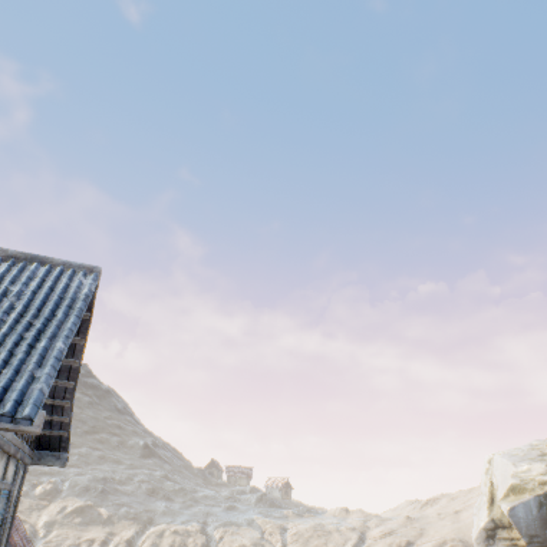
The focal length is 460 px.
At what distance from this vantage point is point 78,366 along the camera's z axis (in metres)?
8.01

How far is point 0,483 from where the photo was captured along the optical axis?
572 cm

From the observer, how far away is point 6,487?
612cm

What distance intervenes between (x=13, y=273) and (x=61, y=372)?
2.10 metres

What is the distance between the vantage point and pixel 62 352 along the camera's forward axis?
5.60 metres

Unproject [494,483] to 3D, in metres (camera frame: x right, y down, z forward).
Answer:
(16.01, 15.50, 33.66)

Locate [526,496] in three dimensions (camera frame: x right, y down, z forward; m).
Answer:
(16.10, 14.46, 29.66)

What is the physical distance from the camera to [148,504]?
67.5 metres

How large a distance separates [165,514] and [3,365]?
229ft

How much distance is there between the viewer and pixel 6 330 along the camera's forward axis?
5.64m

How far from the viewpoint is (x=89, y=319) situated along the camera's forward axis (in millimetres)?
7900

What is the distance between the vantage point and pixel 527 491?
29.9m

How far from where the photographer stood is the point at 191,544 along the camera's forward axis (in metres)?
52.4

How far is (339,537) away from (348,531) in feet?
10.2

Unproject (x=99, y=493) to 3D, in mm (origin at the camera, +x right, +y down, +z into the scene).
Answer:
(-26525, 33506, 65608)

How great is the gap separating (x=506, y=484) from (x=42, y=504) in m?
57.2
